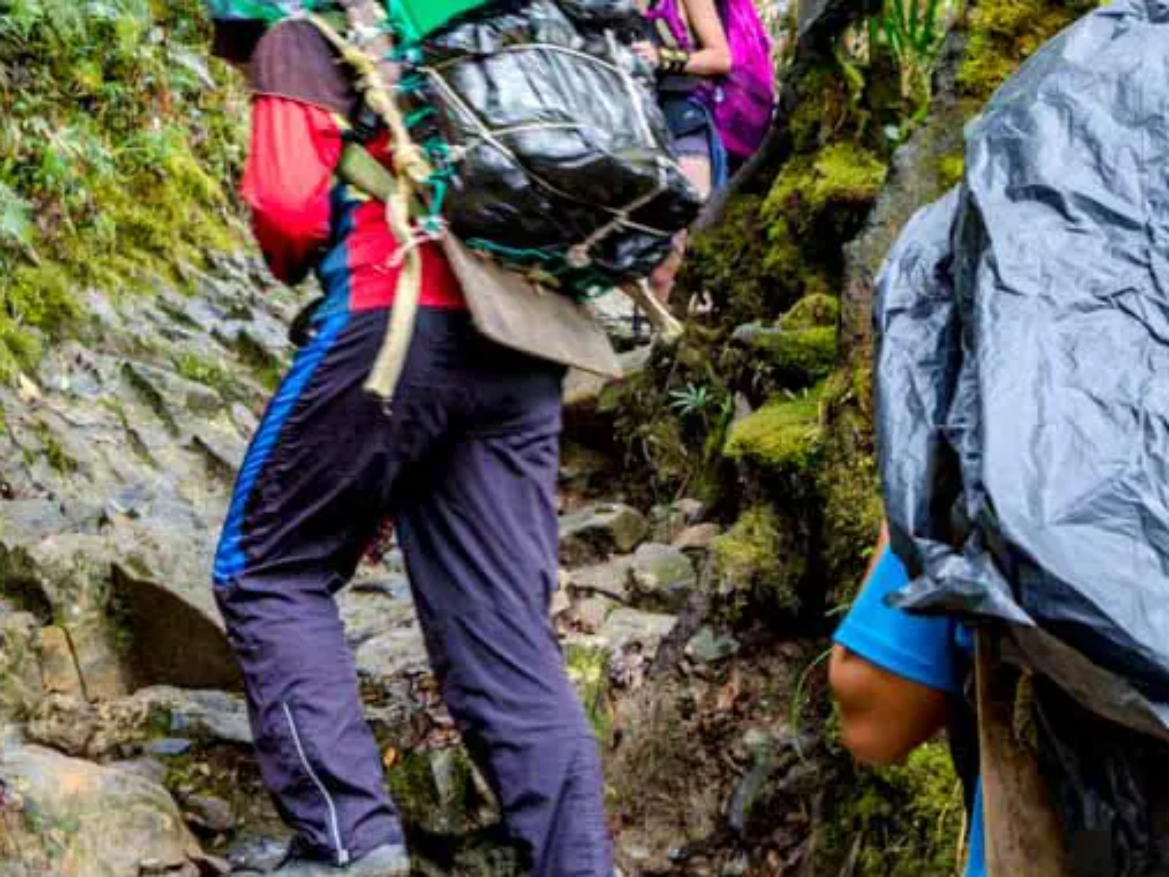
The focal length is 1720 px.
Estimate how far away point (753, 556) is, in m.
5.469
